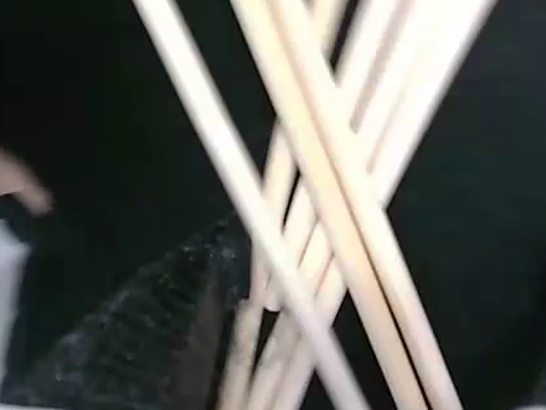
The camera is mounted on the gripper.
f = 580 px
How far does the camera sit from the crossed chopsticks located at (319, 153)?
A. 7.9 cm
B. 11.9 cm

B

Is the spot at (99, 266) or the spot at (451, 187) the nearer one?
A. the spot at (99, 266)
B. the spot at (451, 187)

B

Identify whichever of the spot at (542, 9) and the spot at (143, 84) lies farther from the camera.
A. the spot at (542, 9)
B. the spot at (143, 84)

B

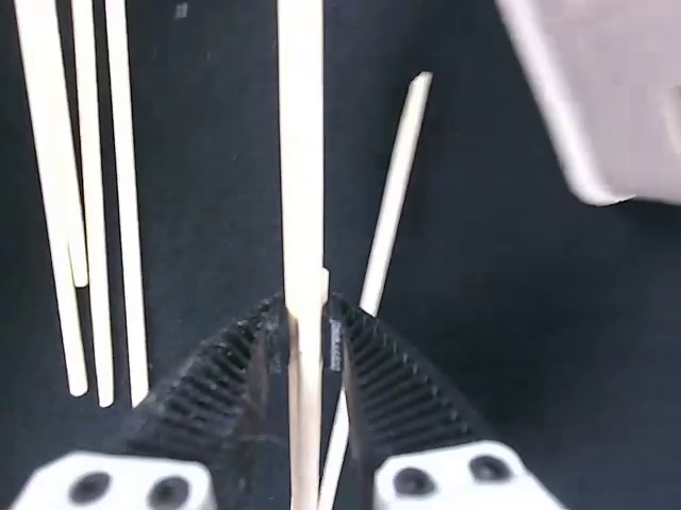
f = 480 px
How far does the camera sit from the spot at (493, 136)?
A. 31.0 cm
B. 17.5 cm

B

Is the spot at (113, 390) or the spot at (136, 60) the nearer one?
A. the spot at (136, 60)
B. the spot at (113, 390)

A

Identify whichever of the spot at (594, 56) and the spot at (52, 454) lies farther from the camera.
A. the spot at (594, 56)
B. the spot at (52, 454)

B

